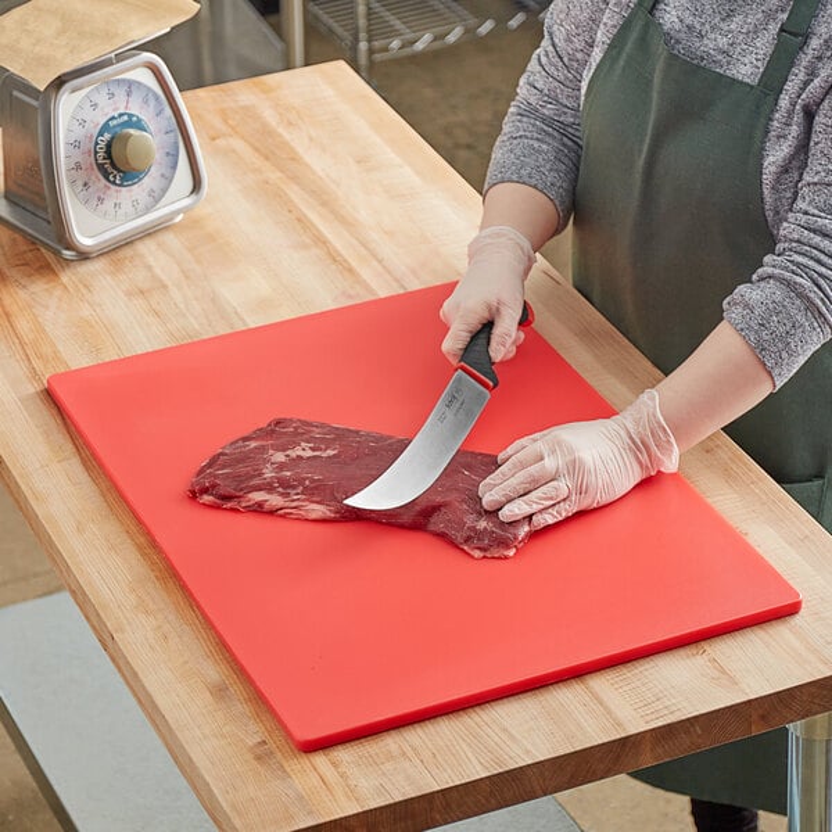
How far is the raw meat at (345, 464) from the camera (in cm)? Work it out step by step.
Opposite edges: (196, 470), (528, 533)
Physical size ≈ 33.5 cm
Apparent size = sqrt((528 - 196)^2 + (533 - 470)^2) = 338 px
Focal length ≈ 3510 px
Distance from the camera = focal length * physical size / apparent size = 3510 * 33.5 / 338 = 347.9 cm
